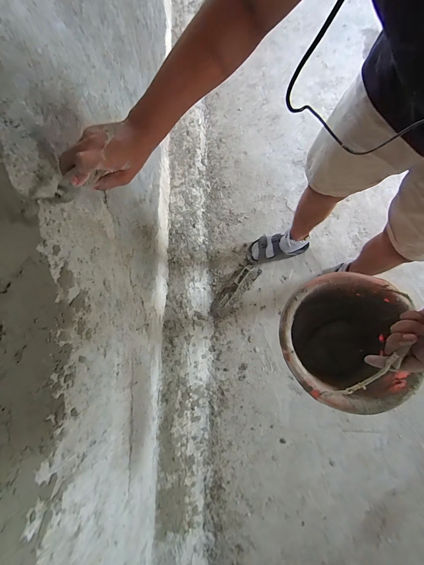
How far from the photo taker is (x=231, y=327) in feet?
3.907

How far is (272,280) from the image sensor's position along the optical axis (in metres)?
1.214

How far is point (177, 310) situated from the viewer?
1162 millimetres

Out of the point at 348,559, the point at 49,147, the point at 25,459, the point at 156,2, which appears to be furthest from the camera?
the point at 156,2

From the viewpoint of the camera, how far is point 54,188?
1.399 feet

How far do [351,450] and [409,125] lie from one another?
1072 mm

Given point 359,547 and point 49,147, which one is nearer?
point 49,147

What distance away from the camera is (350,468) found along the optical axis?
1.011m

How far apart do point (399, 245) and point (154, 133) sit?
2.137ft

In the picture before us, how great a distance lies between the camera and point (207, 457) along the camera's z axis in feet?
3.504

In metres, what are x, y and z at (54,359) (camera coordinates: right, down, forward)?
(-0.250, 0.121, 0.431)

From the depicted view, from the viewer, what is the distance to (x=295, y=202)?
127.0cm

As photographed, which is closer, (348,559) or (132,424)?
(132,424)

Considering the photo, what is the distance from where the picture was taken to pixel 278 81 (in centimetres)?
137.5

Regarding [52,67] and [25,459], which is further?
[52,67]

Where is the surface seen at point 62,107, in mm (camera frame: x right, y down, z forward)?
(-249, -292, 440)

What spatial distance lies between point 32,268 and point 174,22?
5.640 ft

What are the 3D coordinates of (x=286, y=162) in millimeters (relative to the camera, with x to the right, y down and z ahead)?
(368, -594, 1323)

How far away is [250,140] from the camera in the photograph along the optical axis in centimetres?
135.7

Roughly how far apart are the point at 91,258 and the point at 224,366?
78.4 cm

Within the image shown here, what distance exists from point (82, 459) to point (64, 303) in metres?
0.291

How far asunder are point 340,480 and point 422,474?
11.55 inches

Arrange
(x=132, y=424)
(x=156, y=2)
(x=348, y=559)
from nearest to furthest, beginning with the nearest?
(x=132, y=424) < (x=348, y=559) < (x=156, y=2)
